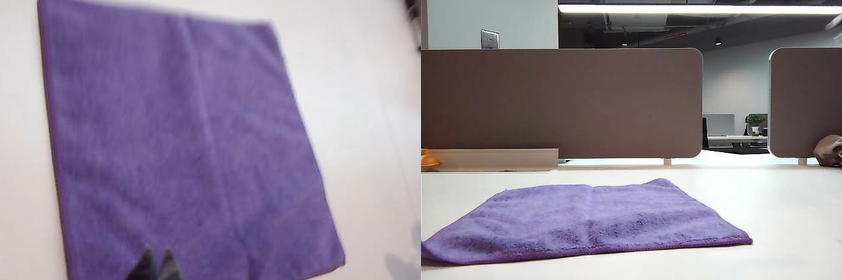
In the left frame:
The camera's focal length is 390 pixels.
From the tips of the fingers, how far is it to the cloth at (180, 150)?
Approximately 9.8 inches.
